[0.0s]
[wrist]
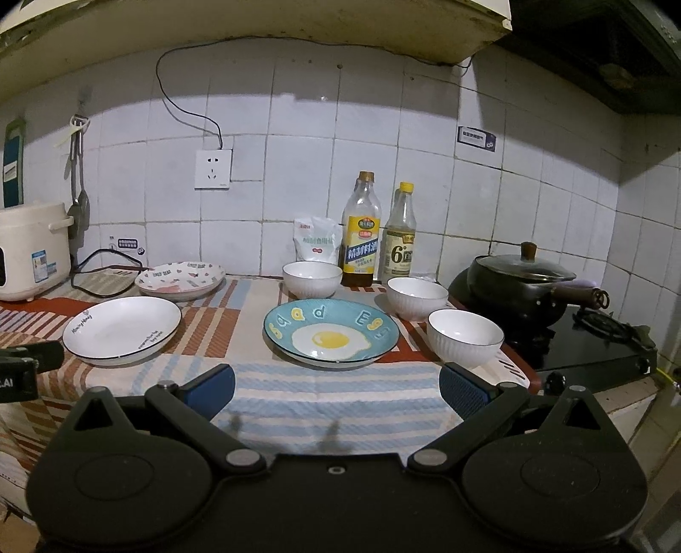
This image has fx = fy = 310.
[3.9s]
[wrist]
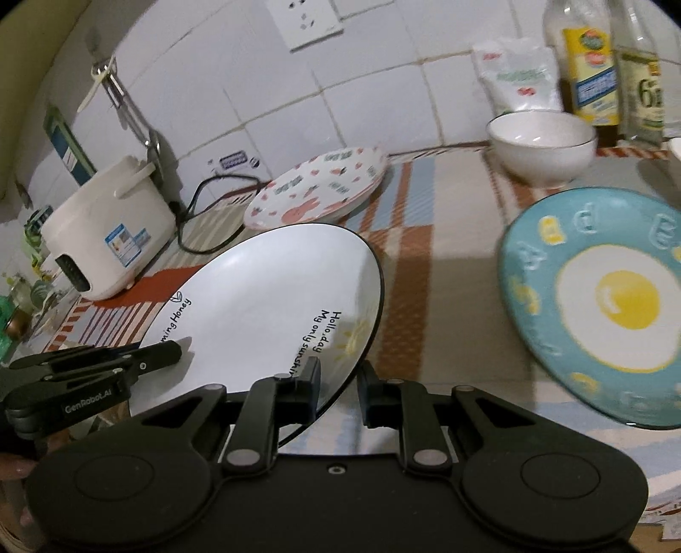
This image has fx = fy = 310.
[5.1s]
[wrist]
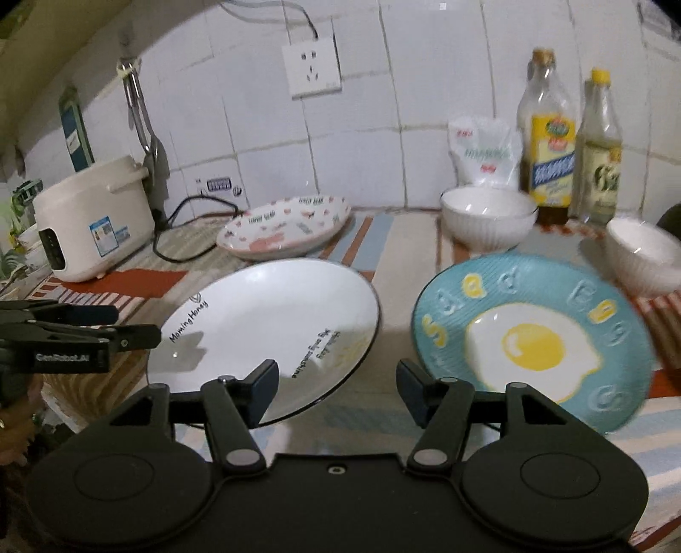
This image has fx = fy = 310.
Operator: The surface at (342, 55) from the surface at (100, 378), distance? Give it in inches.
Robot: 21.5
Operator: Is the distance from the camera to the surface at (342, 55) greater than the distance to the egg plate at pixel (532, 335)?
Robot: yes
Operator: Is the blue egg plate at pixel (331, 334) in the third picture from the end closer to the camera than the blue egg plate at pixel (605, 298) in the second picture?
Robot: no
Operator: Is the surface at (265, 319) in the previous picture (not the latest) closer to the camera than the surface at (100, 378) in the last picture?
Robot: yes
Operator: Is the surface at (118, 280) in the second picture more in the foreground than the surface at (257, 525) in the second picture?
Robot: no
